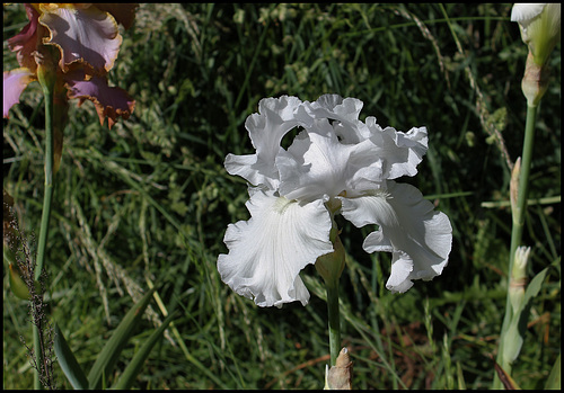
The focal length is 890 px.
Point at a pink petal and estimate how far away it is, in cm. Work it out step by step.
Location: (82, 36)
Opposite edges: (42, 15), (116, 54)
Size in the image = √((116 − 42)² + (54 − 15)²) = 84 px
Physical size ≈ 5.1 cm
Depth = focal length × physical size ÷ size in the image = 890 × 5.1 ÷ 84 = 54.0 cm
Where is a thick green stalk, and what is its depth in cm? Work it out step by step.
Location: (518, 228)
Opposite edges: (498, 387), (531, 106)
Size in the image = √((531 − 498)² + (387 − 106)²) = 283 px
Physical size ≈ 18.2 cm
Depth = focal length × physical size ÷ size in the image = 890 × 18.2 ÷ 283 = 57.2 cm
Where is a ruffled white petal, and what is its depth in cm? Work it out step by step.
Location: (274, 248)
Opposite edges: (239, 294), (315, 201)
Size in the image = √((315 − 239)² + (294 − 201)²) = 120 px
Physical size ≈ 6.0 cm
Depth = focal length × physical size ÷ size in the image = 890 × 6.0 ÷ 120 = 44.5 cm
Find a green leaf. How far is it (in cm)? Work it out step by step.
Location: (117, 342)
Opposite edges: (89, 387), (153, 287)
Size in the image = √((153 − 89)² + (387 − 287)²) = 119 px
Physical size ≈ 8.3 cm
Depth = focal length × physical size ÷ size in the image = 890 × 8.3 ÷ 119 = 62.1 cm
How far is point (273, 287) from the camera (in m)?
0.439
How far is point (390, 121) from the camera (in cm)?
78.8
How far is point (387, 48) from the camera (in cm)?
81.4
